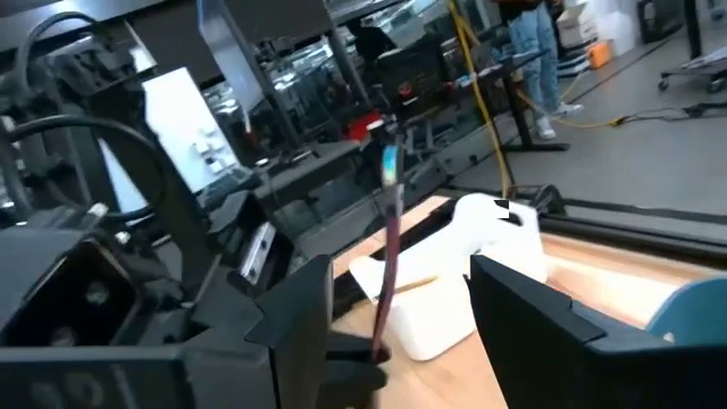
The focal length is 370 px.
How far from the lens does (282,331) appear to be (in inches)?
2.49

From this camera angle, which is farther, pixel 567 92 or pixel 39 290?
pixel 567 92

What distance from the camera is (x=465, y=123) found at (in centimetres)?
367.7

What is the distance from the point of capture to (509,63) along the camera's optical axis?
2622 millimetres

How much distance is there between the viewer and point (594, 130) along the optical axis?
297.1 cm

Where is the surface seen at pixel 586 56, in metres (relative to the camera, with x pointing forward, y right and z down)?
(4.349, 2.562, -1.763)

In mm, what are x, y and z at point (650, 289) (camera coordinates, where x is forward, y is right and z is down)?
(335, 256, 77)

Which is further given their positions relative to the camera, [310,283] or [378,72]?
[378,72]

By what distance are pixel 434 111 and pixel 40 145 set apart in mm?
2175

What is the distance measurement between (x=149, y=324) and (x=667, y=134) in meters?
3.062

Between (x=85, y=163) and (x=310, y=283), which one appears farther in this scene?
(x=85, y=163)

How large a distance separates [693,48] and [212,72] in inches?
161.48

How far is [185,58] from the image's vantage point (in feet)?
9.262

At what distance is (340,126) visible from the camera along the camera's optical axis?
261.6cm

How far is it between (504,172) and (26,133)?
8.646 ft

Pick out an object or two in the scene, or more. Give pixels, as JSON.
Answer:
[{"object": "slim handle", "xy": [387, 238]}]

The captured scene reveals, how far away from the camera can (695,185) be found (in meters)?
1.813

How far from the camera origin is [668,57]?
150.27 inches
